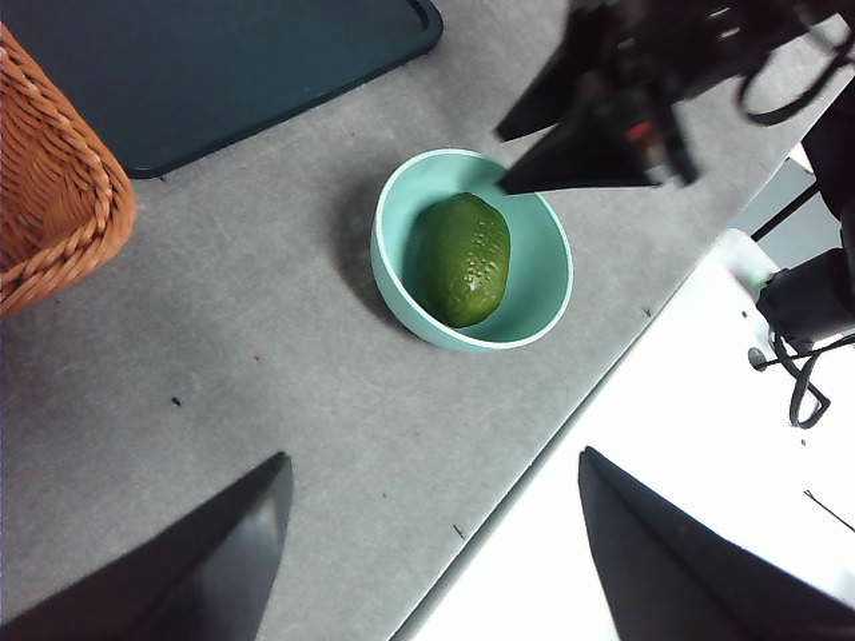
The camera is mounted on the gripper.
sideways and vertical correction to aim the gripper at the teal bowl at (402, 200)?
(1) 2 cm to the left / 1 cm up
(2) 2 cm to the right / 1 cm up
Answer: 1
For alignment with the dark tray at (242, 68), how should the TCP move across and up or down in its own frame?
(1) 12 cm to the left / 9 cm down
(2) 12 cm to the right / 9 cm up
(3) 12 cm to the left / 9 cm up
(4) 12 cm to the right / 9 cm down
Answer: 3
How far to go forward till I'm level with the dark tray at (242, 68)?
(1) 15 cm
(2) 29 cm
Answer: 2
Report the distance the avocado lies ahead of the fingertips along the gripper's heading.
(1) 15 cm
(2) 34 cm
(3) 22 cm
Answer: 3
